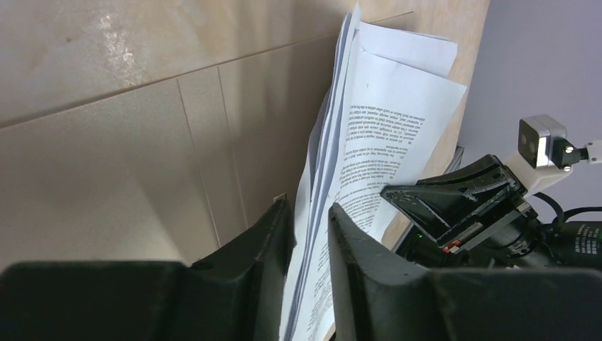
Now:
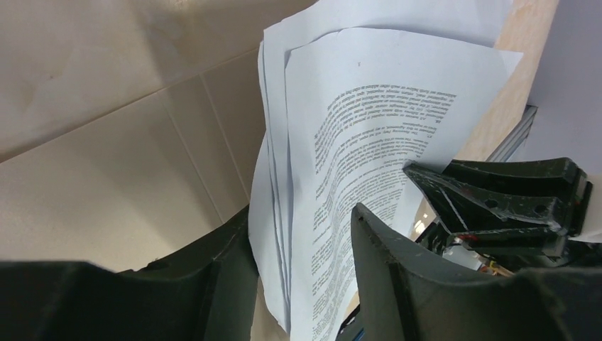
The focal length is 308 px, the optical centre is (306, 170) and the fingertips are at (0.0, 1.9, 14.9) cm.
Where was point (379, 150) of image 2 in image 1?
[366, 170]
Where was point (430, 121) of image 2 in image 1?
[405, 143]
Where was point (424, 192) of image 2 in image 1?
[401, 208]
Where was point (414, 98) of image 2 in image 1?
[398, 122]
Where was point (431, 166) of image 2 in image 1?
[404, 184]
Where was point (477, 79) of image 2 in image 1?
[440, 107]
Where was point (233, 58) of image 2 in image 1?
[248, 56]
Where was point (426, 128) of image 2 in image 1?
[400, 150]
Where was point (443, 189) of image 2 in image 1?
[419, 198]
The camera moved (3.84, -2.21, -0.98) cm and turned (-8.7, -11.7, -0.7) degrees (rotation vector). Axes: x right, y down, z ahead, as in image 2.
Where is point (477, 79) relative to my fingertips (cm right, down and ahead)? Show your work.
Match in image 1: (440, 107)
Lens distortion: small
With the camera's turn undone = (440, 107) rotated by (8.7, 11.7, 0.7) degrees = (534, 47)
Parallax in x = 534 - 477 = 57 px
Pixels from centre = 534 - 306 = 228 px
Depth = (focal length * move right - pixels from centre * move ahead) / parallax = (308 * 3.84 - 228 * (-0.98)) / 57 = (1182.72 - (-223.44)) / 57 = 1406.16 / 57 = 24.7 cm
Right of the camera ≈ 14.0 cm
Down from the camera ≈ -7.3 cm
From the fingertips = (right, down, depth) - fingertips = (14.0, -7.3, 24.7) - (0.0, 1.9, 14.9) = (14.0, -9.2, 9.8) cm
Between the fingers? no
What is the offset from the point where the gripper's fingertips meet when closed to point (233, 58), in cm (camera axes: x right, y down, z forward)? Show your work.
Match in image 1: (248, 56)
Lens distortion: small
With the camera's turn undone = (248, 56) rotated by (8.7, 11.7, 0.7) degrees = (312, 1)
Parallax in x = 312 - 233 = 79 px
Pixels from centre = 312 - 306 = 6 px
Depth = (focal length * move right - pixels from centre * move ahead) / parallax = (308 * 3.84 - 6 * (-0.98)) / 79 = (1182.72 - (-5.88)) / 79 = 1188.6 / 79 = 15.0 cm
Right of the camera = (x - centre x) * depth / focal length = (233 - 306) * 15.0 / 308 = -3.6 cm
Down from the camera = (y - centre y) * depth / focal length = (58 - 170) * 15.0 / 308 = -5.5 cm
From the fingertips = (right, down, depth) - fingertips = (-3.6, -5.5, 15.0) - (0.0, 1.9, 14.9) = (-3.6, -7.4, 0.1) cm
Between the fingers? no
